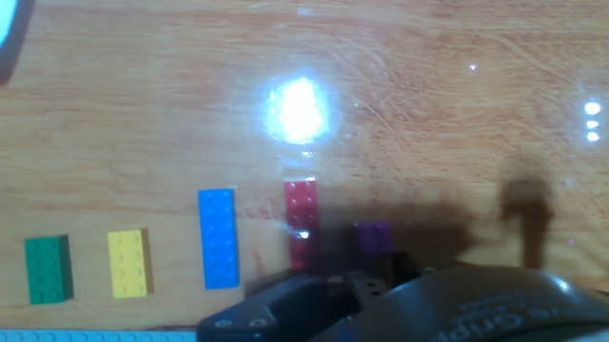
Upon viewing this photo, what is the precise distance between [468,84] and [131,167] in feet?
0.579

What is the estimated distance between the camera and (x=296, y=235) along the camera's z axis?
219 millimetres

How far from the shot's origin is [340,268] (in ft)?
0.727

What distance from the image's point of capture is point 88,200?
21.8 centimetres

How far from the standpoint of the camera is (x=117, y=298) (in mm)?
219

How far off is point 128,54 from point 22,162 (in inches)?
3.00

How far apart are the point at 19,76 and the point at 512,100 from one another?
0.817ft

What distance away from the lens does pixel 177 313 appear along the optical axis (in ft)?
0.722

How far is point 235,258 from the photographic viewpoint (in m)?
0.211

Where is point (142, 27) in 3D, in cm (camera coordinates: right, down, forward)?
(-8.4, -7.3, 21.6)

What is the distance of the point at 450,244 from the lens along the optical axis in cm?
22.3

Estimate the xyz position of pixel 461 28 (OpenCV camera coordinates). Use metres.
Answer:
(0.077, -0.074, 0.220)

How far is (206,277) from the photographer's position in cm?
21.0

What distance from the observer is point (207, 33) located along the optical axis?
21.8cm

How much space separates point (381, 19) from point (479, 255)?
131 millimetres

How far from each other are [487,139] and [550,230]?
5.8 centimetres

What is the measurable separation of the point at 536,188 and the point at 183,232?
18.3 centimetres

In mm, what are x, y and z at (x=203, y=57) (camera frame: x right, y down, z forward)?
(-54, -58, 218)
